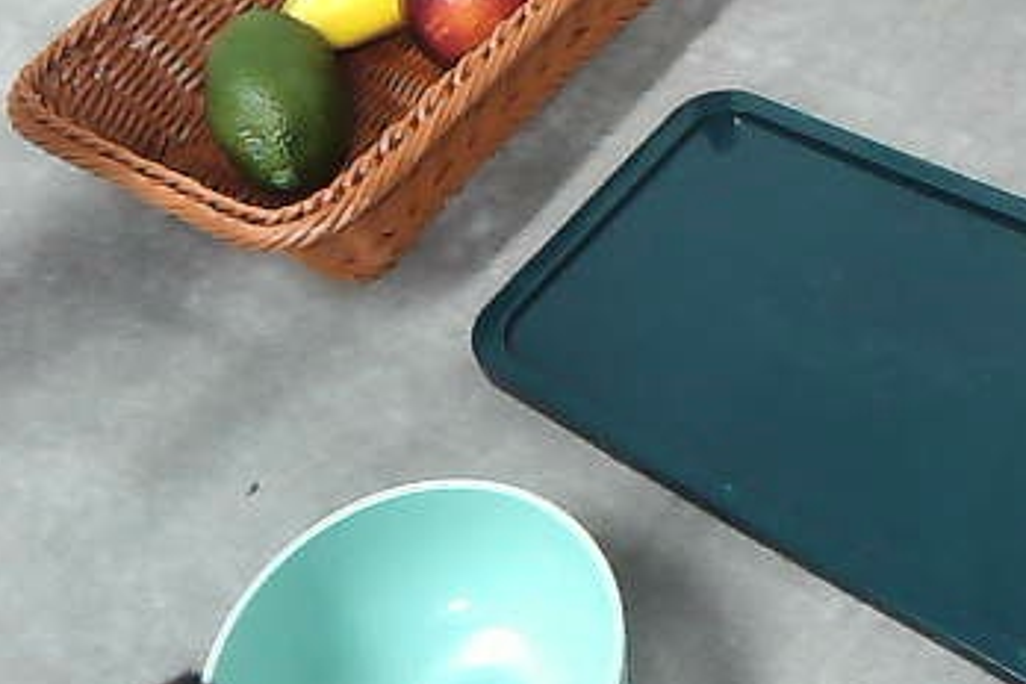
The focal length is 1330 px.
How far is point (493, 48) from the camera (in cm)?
49.2
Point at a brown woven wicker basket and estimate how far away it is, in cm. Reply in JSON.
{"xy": [157, 95], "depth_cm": 57.5}
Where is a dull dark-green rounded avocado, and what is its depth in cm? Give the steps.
Position in the image: (275, 95)
Endpoints: (204, 103), (352, 103)
Size in pixels = 352 - 204 = 148 px
True size ~ 5.6 cm
Distance = focal length * true size / size in pixels = 1330 * 5.6 / 148 = 50.3 cm
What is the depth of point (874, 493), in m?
0.425
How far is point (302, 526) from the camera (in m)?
0.463
